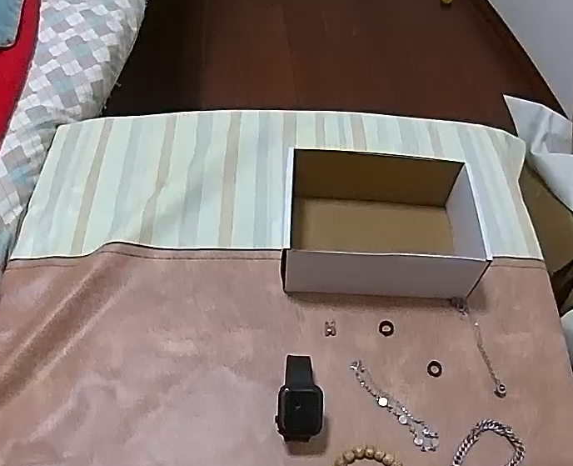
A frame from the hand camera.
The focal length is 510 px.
Please verify whether the lens is less than 0.3 m from point x=478, y=426.
[1] No
[2] Yes
[1] No
Which has the larger distance to the camera, point x=332, y=31 or point x=154, y=393?
[1] point x=154, y=393
[2] point x=332, y=31
[2] point x=332, y=31
Does point x=422, y=10 appear deeper in the image than point x=266, y=328?
[1] Yes
[2] No
[1] Yes
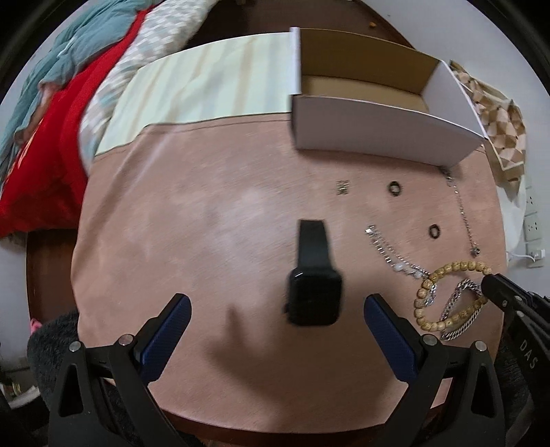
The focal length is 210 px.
Please verify whether the lens is less than 0.35 m from point x=453, y=292.
[1] No
[2] Yes
[2] Yes
Which has the larger distance to the camera, point x=151, y=366 or point x=360, y=397?
[1] point x=360, y=397
[2] point x=151, y=366
[1] point x=360, y=397
Does point x=211, y=382 appear deeper in the image than point x=202, y=86?
[1] No
[2] Yes
[1] No
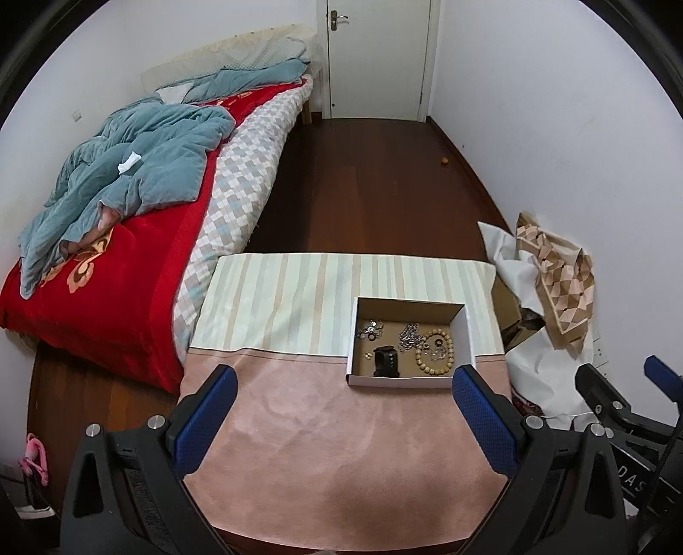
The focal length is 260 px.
Please verify whether the lens is less than 0.5 m from point x=510, y=325.
[1] No
[2] Yes
[1] No
Which has the larger distance to the camera, point x=184, y=437 or point x=387, y=222?
[1] point x=387, y=222
[2] point x=184, y=437
[1] point x=387, y=222
Does point x=383, y=182 appear deeper in the image than point x=133, y=335?
[1] No
[2] Yes
[2] Yes
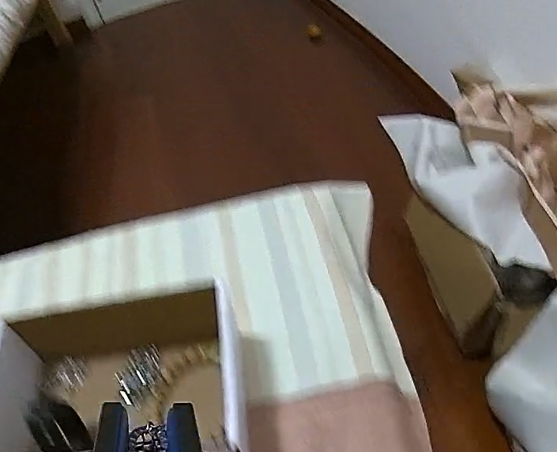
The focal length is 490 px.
Please verify whether the lens is less than 0.2 m from point x=245, y=367.
[1] Yes
[2] No
[2] No
Which has the larger distance to the camera, point x=250, y=153 or point x=543, y=364?
[1] point x=543, y=364
[2] point x=250, y=153
[2] point x=250, y=153
Does point x=515, y=412 appear deeper in the image than point x=391, y=449?
[1] Yes
[2] No
[1] Yes
